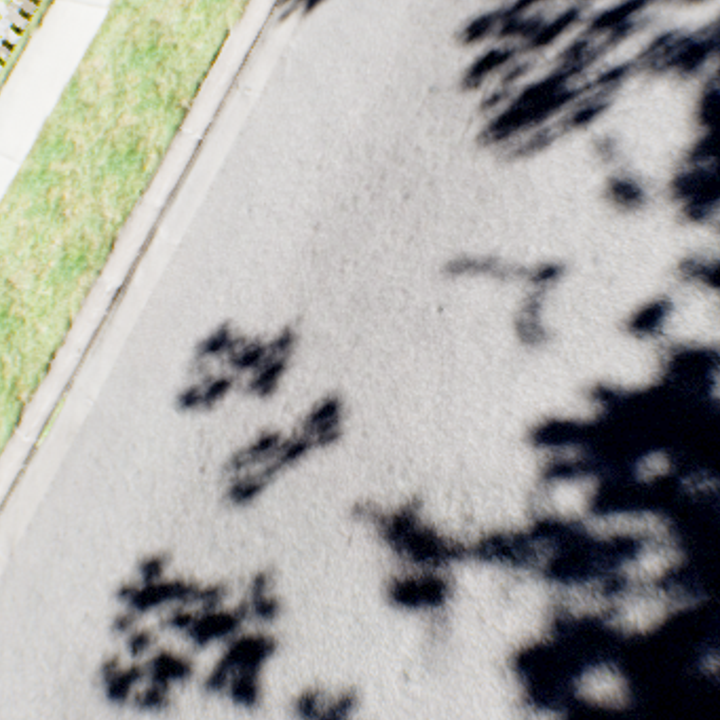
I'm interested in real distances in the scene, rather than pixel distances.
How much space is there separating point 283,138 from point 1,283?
3018mm

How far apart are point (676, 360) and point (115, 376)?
382 centimetres

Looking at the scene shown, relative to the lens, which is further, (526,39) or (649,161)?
(526,39)

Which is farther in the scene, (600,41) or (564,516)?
(600,41)

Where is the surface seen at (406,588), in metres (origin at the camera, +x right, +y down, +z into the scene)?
(0.24, 1.14, 3.59)

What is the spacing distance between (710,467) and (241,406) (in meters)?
2.68

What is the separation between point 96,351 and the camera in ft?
17.3

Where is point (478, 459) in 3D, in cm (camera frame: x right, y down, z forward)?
(61, 49, 355)

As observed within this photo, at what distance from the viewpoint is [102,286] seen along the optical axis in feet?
17.2

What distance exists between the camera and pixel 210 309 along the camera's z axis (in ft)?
15.7

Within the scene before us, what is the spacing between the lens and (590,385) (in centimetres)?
335

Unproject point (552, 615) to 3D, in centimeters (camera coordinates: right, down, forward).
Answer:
(87, 114, 322)

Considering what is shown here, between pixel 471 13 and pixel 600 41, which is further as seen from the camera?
pixel 471 13

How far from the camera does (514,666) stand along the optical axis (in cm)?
326

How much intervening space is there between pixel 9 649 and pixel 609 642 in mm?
4024

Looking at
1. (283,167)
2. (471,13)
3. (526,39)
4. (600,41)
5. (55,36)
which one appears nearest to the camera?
(600,41)

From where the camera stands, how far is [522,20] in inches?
159

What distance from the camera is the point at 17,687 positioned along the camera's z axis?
479 cm

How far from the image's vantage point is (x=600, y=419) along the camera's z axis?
130 inches

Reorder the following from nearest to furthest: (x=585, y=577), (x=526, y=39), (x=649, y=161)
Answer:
(x=585, y=577)
(x=649, y=161)
(x=526, y=39)

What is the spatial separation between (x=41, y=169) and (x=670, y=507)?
19.2 ft

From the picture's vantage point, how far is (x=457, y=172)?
13.2 ft

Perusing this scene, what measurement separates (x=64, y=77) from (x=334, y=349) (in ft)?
14.7
